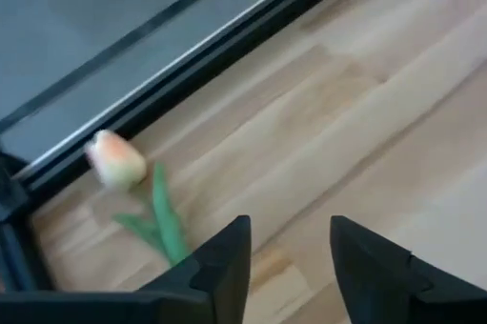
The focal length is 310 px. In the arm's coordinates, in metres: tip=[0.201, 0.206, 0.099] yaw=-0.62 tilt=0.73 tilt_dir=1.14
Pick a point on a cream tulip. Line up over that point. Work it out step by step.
Cream tulip: at (115, 160)
Where the gripper would land: (305, 258)
Error right in the image ≈ -0.134 m
Error up in the image ≈ 0.069 m
Image right, in the arm's axes = (cos(yaw), sin(yaw)) = (cos(-0.62), sin(-0.62)) = (0.814, -0.581)
Image up, in the arm's axes = (-sin(yaw), cos(yaw)) = (0.581, 0.814)
Move = error right × image right + error up × image up = -0.134 × (0.814, -0.581) + 0.069 × (0.581, 0.814) = (-0.069, 0.134) m
Target = tip + move = (0.201, 0.206) + (-0.069, 0.134) = (0.132, 0.340) m
Length of the move = √((-0.069)² + 0.134²) = 0.151 m
Lined up before the move (within 0.02 m)? 0.151 ≥ 0.02, so no
